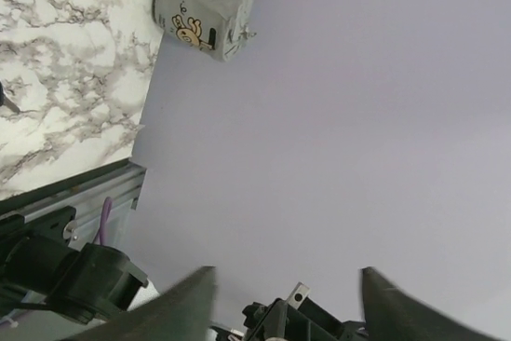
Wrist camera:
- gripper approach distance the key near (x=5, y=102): 8.6 inches.
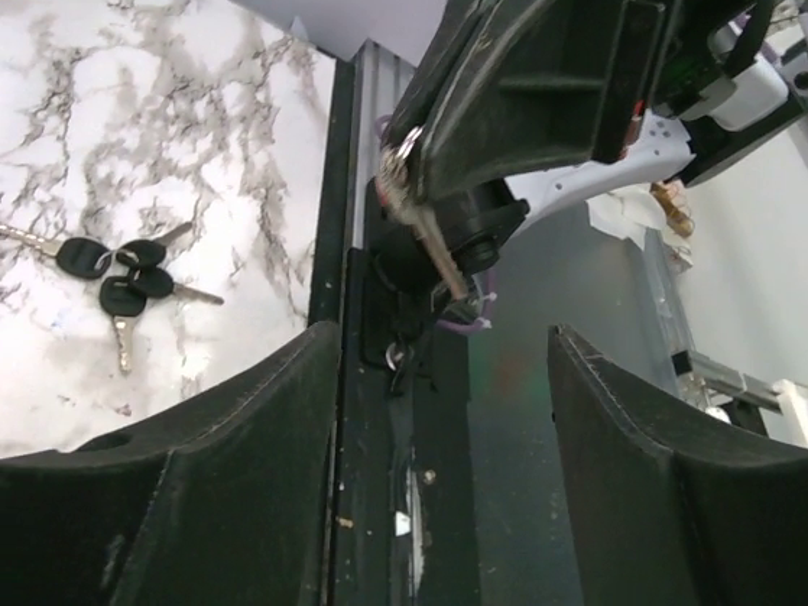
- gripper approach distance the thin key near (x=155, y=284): 5.7 inches.
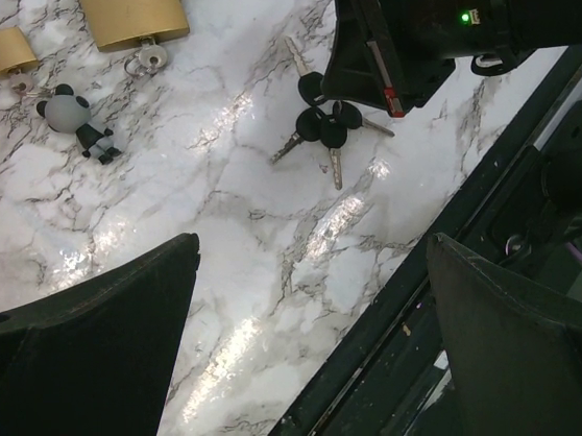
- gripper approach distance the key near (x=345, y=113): 7.5 inches.
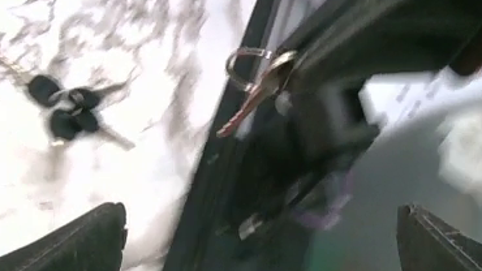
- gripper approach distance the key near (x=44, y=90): 9.1 inches.
